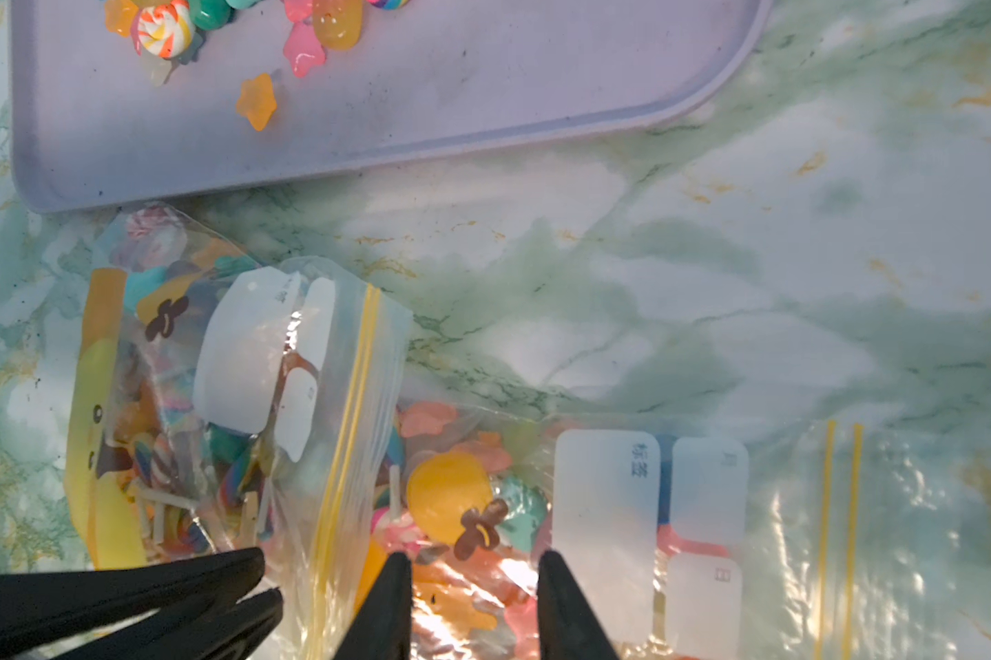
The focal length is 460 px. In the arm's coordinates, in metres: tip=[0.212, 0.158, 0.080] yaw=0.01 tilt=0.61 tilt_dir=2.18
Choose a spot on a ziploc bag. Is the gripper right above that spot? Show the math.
Ziploc bag: pixel (240, 368)
Spot straight below the gripper: (521, 500)
Gap right in the image ≈ -0.102 m
Gap up in the image ≈ 0.034 m
Image right, in the arm's axes = (cos(yaw), sin(yaw)) = (cos(0.01), sin(0.01)) = (1.000, 0.010)
Image up, in the arm's axes = (-sin(yaw), cos(yaw)) = (-0.010, 1.000)
Move = gap right × image right + gap up × image up = -0.102 × (1.000, 0.010) + 0.034 × (-0.010, 1.000) = (-0.102, 0.033) m
Target = tip + move = (0.212, 0.158) + (-0.102, 0.033) = (0.110, 0.191) m
Length of the move = √((-0.102)² + 0.033²) = 0.107 m
Lined up (within 0.02 m)? 0.107 ≥ 0.02, so no
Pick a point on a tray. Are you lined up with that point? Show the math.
Tray: pixel (575, 24)
Spot straight below the gripper: (521, 500)
Gap right in the image ≈ 0.013 m
Gap up in the image ≈ 0.144 m
Image right, in the arm's axes = (cos(yaw), sin(yaw)) = (cos(0.01), sin(0.01)) = (1.000, 0.010)
Image up, in the arm's axes = (-sin(yaw), cos(yaw)) = (-0.010, 1.000)
Move = gap right × image right + gap up × image up = 0.013 × (1.000, 0.010) + 0.144 × (-0.010, 1.000) = (0.012, 0.144) m
Target = tip + move = (0.212, 0.158) + (0.012, 0.144) = (0.224, 0.302) m
Length of the move = √(0.012² + 0.144²) = 0.144 m
Lined up (within 0.02 m)? 0.144 ≥ 0.02, so no
